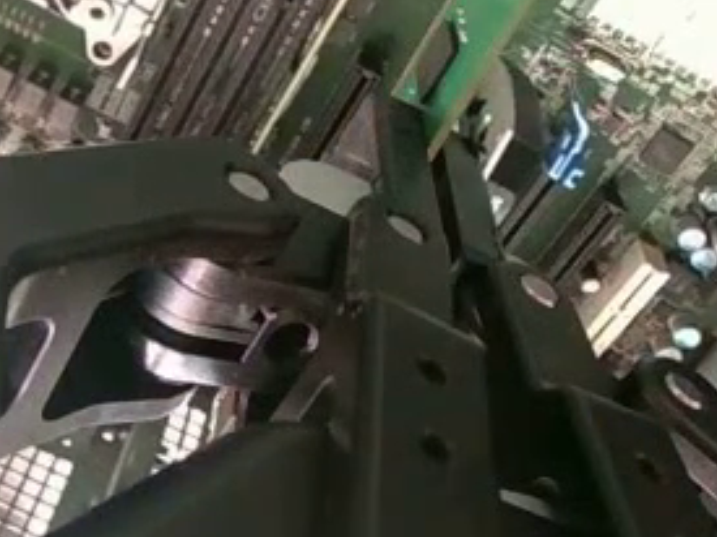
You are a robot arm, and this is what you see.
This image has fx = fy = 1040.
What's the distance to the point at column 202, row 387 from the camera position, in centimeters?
around 11.6 cm

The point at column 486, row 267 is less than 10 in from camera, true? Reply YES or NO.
YES

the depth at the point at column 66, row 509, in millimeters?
around 315 mm

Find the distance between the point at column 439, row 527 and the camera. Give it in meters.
around 0.078 m

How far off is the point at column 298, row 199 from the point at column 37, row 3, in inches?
around 7.2 in

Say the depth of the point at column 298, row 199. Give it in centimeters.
around 12.8 cm

